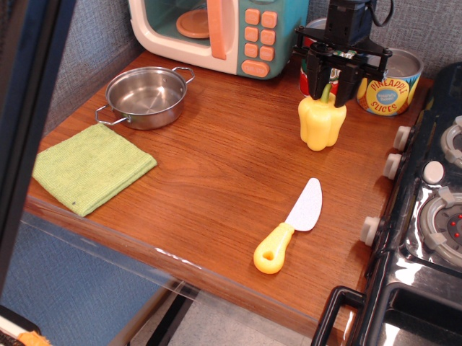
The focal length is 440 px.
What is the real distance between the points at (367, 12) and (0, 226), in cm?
37.3
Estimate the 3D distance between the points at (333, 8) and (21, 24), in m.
0.329
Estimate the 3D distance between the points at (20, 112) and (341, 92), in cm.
34.7
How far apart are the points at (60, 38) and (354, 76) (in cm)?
32.5
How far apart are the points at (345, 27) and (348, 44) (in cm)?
1.6
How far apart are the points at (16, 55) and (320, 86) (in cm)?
36.9
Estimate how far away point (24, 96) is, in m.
0.155
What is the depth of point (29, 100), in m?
0.157
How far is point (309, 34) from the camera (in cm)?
44.2
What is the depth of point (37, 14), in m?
0.147
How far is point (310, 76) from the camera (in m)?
0.458
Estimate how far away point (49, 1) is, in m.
0.148
